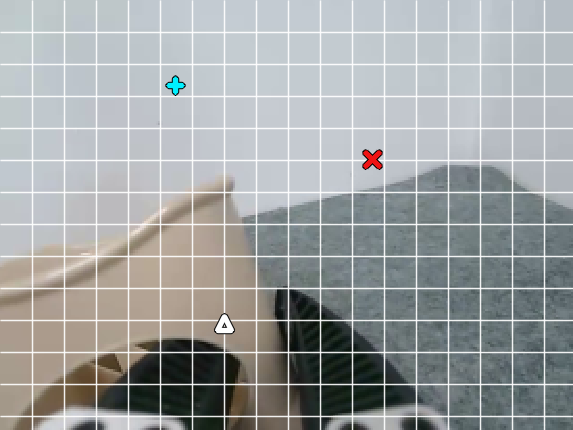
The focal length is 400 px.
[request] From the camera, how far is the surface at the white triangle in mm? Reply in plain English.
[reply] The depth of the surface at the white triangle is 104 mm.
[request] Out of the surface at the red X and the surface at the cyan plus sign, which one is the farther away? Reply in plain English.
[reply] Looking at the surface at the red X and the surface at the cyan plus sign, the one further back is the surface at the red X.
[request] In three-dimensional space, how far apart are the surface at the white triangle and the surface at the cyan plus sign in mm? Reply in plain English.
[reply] The distance from the surface at the white triangle to the surface at the cyan plus sign is 364 mm.
